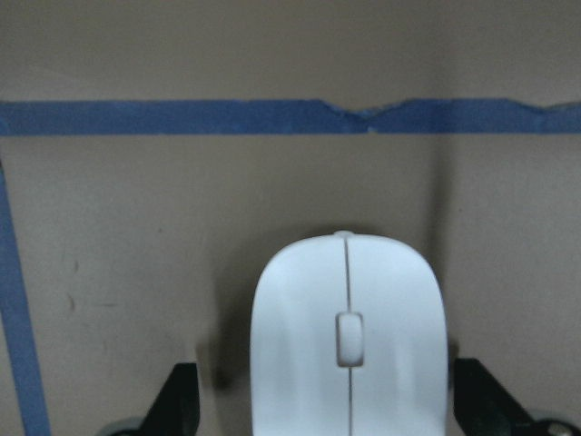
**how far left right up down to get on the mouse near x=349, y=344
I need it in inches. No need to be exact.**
0 inches to the right and 1 inch up

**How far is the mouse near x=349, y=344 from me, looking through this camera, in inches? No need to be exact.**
5 inches

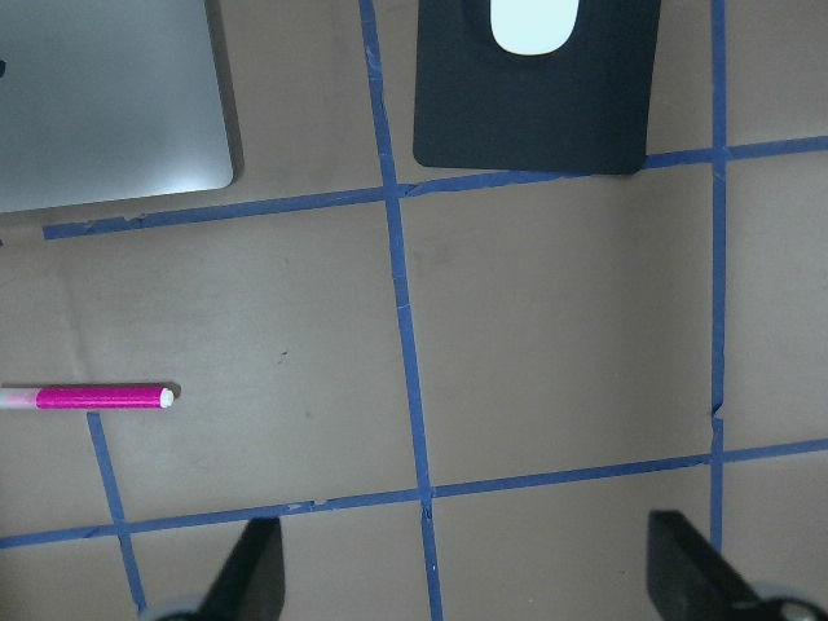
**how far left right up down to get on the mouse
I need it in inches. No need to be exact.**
3 inches to the right and 9 inches up

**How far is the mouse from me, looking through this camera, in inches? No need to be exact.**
16 inches

